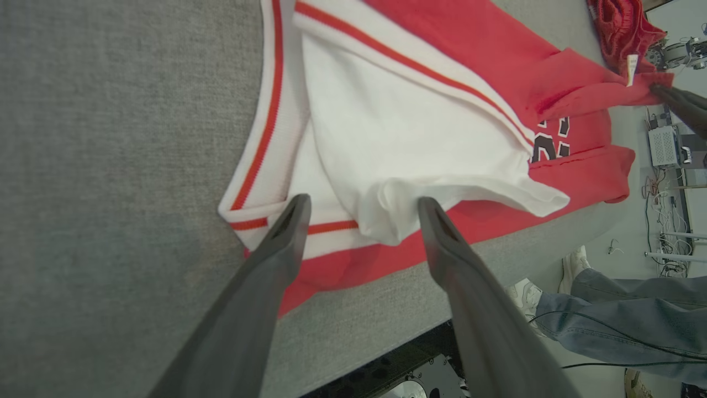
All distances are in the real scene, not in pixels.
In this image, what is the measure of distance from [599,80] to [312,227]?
337 millimetres

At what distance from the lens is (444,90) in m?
0.13

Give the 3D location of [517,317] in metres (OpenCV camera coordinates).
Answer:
(0.038, 0.029, 0.060)

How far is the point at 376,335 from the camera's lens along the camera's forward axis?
0.15 meters

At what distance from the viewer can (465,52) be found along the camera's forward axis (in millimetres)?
147

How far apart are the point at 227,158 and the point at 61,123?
4.8 cm

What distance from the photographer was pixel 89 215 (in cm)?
8.1

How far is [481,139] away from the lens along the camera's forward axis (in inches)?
6.04

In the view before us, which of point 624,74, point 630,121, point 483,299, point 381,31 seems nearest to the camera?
point 483,299

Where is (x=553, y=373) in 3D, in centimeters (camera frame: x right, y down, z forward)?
(3.8, 3.4, 4.8)

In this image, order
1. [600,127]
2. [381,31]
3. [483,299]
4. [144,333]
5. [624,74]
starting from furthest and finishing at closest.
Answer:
1. [624,74]
2. [600,127]
3. [381,31]
4. [144,333]
5. [483,299]

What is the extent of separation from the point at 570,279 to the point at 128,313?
3.914 ft

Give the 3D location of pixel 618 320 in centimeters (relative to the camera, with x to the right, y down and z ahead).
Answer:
(62.3, 29.9, 58.2)

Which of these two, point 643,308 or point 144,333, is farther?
point 643,308

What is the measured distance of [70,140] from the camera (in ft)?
0.26

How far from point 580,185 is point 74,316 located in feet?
1.12

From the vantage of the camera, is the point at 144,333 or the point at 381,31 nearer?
the point at 144,333

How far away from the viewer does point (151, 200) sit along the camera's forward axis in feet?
0.29

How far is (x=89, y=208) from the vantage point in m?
0.08

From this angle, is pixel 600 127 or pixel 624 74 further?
pixel 624 74

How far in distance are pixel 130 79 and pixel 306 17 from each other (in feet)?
0.21

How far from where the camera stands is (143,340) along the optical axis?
0.09m

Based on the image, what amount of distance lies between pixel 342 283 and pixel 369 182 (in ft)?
0.16
